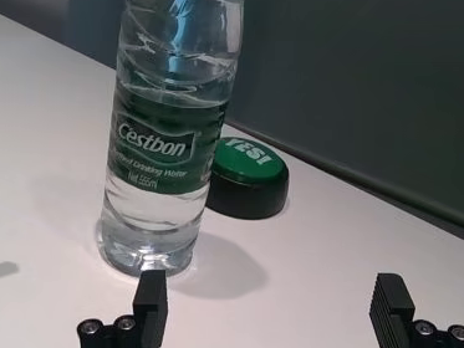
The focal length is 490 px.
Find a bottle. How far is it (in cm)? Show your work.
Location: (172, 108)
Opposite edges: (114, 91), (227, 104)
Size in pixels = √((227 − 114)² + (104 − 91)²) = 114 px
True size ≈ 5.5 cm
Depth = focal length × true size / size in pixels = 490 × 5.5 / 114 = 23.6 cm
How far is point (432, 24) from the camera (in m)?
0.645
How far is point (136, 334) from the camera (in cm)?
13.6
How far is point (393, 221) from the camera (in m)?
0.429
